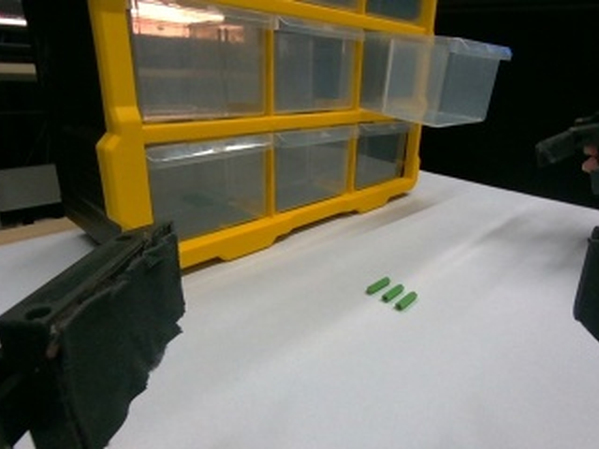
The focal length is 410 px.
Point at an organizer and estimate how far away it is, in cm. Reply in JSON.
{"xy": [236, 143], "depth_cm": 33.4}
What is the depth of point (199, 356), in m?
0.244
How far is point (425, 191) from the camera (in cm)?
59.5
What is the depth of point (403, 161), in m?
0.562
